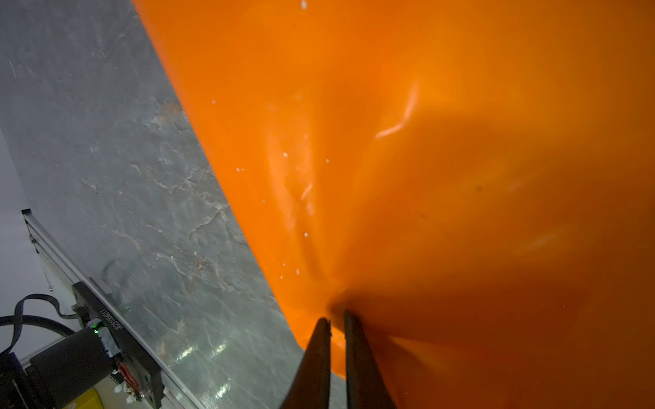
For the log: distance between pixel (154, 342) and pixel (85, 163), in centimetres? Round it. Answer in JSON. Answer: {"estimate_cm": 17}
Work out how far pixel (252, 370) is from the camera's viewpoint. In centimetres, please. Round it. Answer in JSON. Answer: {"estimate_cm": 16}
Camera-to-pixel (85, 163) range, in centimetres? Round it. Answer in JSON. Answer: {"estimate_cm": 22}
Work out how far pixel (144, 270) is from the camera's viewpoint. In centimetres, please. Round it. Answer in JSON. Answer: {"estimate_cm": 22}
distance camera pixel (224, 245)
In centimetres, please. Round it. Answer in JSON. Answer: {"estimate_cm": 14}
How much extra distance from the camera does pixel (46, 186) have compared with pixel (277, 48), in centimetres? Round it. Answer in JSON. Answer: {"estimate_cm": 25}
